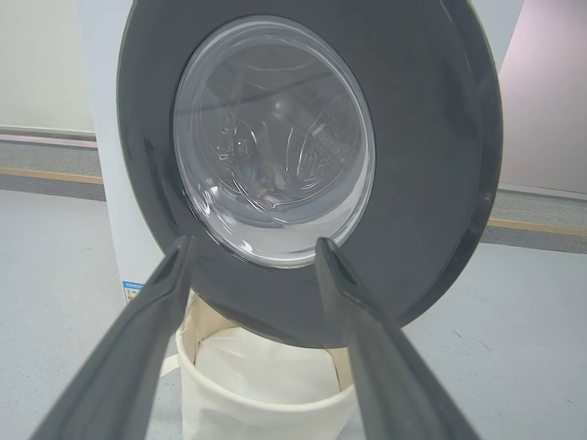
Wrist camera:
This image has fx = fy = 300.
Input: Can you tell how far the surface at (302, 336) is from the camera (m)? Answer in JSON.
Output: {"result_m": 0.375}
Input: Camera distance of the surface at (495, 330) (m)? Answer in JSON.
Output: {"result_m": 0.835}
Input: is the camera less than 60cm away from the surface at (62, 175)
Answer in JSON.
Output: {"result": false}
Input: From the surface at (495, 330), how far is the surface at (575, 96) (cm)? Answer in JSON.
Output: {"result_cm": 121.1}
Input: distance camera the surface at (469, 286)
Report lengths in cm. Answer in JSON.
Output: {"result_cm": 98.1}
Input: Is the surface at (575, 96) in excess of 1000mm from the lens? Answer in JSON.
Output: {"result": true}
